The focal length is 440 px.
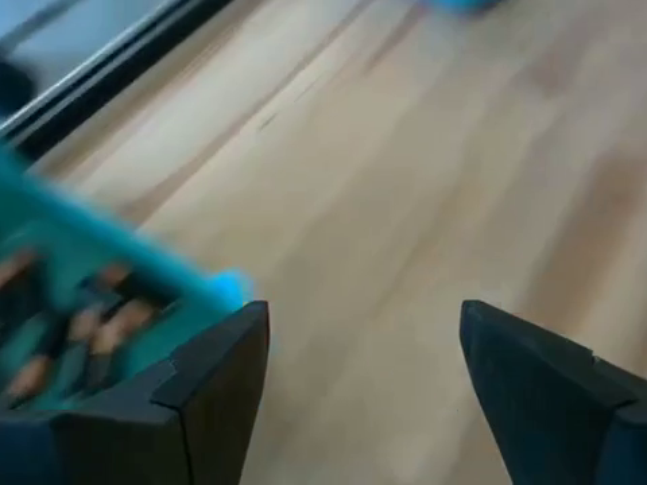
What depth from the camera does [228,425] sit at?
0.075 metres

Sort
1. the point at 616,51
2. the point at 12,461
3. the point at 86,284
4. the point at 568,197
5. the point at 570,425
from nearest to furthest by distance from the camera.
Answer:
1. the point at 12,461
2. the point at 570,425
3. the point at 86,284
4. the point at 568,197
5. the point at 616,51

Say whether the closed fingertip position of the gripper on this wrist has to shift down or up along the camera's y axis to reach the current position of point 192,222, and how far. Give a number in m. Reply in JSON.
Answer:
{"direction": "up", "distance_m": 0.033}

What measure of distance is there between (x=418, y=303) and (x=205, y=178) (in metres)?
0.167

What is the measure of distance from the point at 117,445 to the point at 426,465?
228 mm

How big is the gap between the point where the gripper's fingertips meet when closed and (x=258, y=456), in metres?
0.163

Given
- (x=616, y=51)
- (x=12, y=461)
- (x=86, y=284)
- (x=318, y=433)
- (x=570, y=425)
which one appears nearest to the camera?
(x=12, y=461)

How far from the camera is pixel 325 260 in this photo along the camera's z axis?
0.282 m

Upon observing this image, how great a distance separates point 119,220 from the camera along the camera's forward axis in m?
0.291

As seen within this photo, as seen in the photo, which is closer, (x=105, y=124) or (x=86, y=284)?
(x=86, y=284)

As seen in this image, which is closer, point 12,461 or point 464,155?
point 12,461

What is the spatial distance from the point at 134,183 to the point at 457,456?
10.47 inches

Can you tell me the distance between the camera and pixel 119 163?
0.309m

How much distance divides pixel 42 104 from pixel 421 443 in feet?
1.089

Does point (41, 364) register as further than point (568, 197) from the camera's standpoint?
No

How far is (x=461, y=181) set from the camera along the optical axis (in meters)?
0.310

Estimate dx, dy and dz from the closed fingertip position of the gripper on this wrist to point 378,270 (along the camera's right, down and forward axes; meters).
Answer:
(0.023, -0.002, 0.171)

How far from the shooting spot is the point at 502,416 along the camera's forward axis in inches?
3.38

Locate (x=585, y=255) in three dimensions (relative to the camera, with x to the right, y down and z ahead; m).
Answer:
(0.176, 0.009, 0.288)

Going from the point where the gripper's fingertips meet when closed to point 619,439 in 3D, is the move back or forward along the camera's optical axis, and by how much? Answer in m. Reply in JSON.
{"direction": "back", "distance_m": 0.053}

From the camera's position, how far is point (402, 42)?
1.202 feet

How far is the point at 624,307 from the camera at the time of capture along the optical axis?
0.273 meters

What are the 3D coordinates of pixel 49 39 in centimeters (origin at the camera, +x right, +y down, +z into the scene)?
(-97.8, -72.4, 156.4)

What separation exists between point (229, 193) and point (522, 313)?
20.7cm

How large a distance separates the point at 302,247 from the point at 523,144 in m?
0.185

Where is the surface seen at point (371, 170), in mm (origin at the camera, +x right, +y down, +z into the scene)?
(34, -51, 312)

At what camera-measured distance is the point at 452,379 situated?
9.93 inches
